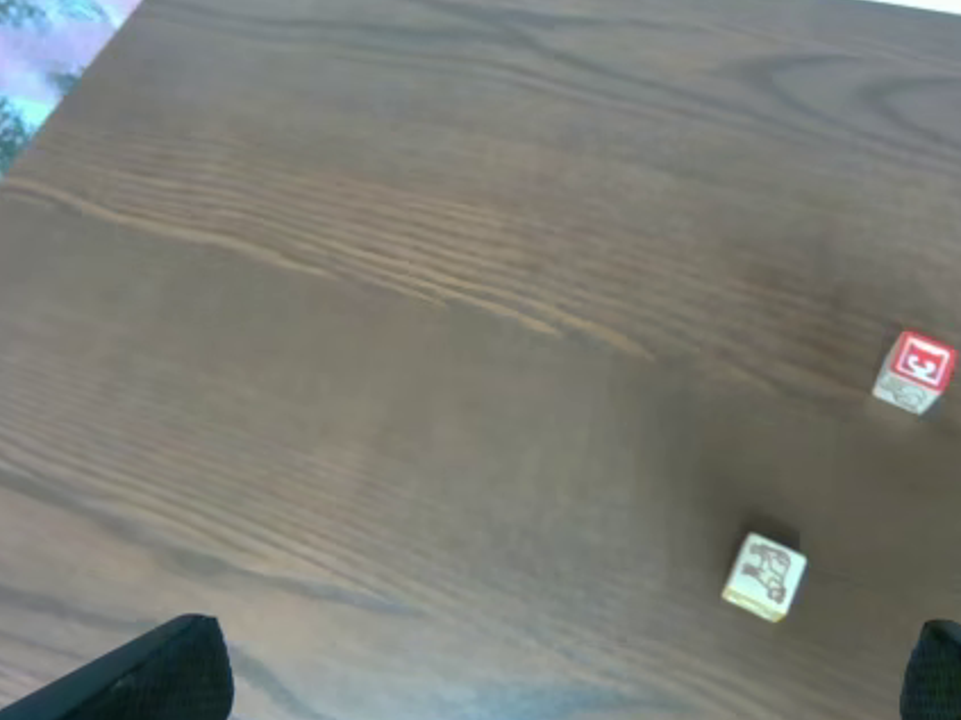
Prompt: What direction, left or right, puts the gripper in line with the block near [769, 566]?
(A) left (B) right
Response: (B)

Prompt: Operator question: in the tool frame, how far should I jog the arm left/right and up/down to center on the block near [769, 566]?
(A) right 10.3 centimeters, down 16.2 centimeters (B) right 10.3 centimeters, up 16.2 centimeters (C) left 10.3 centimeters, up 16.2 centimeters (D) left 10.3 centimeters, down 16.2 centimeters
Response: (A)

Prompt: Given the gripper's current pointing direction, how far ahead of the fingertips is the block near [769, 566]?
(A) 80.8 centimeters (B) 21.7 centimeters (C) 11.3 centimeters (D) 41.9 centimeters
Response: (B)

